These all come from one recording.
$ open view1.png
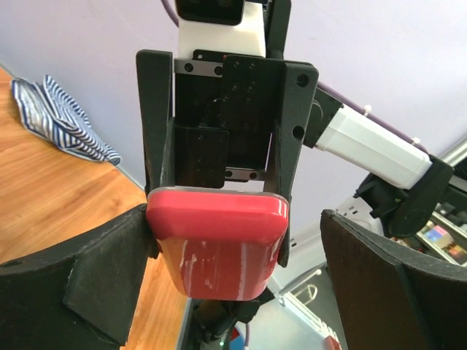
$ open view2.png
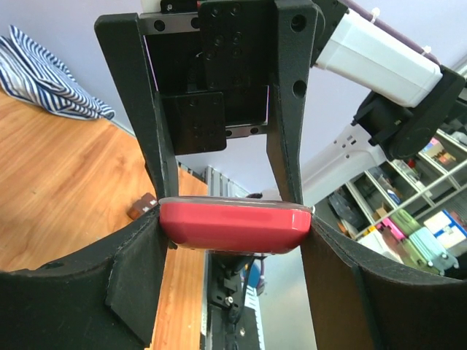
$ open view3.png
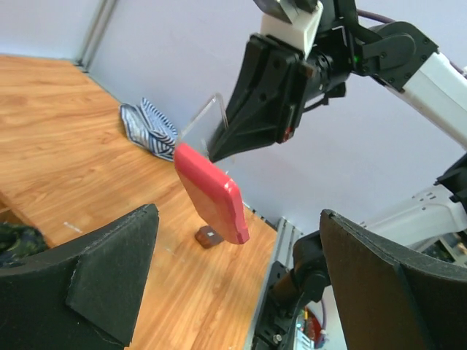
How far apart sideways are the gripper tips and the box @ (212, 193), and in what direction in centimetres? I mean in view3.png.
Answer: It's 2 centimetres to the left.
